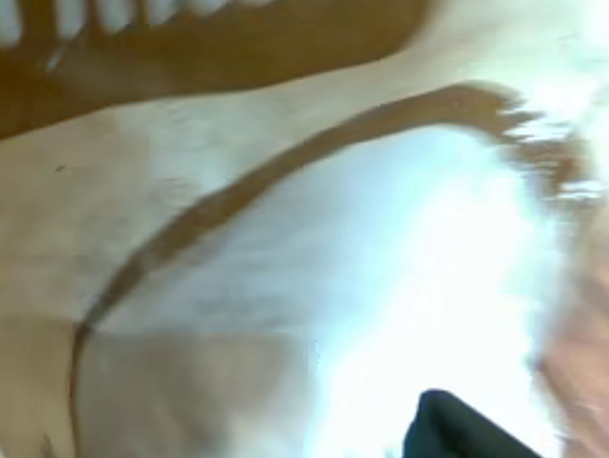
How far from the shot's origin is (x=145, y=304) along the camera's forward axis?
0.128 metres

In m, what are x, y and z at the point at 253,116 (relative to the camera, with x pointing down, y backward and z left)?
(-0.016, -0.112, 0.007)

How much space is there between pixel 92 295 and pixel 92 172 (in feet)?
0.077

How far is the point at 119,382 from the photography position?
13.4 cm

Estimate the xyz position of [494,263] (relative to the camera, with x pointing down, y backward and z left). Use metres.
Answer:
(0.005, -0.132, -0.029)

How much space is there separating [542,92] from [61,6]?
6.7cm

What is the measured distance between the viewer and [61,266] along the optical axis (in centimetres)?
12.3

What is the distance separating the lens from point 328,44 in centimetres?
10.7

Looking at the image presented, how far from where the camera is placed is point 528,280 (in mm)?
135

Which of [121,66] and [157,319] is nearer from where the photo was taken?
[121,66]

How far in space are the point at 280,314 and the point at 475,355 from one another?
35 mm

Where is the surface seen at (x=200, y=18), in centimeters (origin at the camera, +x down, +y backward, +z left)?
(-2.8, -10.3, 1.4)

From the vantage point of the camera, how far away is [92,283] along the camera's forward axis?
0.125 m

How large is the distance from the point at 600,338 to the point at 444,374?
0.026 metres

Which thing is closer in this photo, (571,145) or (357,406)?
(571,145)

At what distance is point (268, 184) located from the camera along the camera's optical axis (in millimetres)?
118

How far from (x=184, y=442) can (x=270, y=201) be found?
0.047 m

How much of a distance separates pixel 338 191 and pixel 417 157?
0.012m

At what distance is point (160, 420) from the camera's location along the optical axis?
0.447ft

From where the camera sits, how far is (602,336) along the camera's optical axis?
0.473 feet

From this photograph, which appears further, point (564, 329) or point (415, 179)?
point (564, 329)
